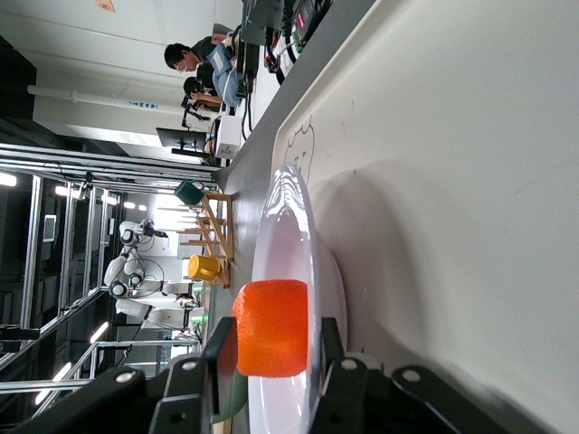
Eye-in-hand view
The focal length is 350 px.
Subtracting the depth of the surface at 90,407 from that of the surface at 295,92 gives 30.7 centimeters.
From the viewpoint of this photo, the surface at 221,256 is 100.0 centimeters away.
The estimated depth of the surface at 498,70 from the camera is 11.3 centimeters.
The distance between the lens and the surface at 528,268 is 9.6 centimeters.
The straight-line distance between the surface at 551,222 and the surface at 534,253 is 1.0 centimeters.
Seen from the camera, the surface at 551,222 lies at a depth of 9.1 centimeters.
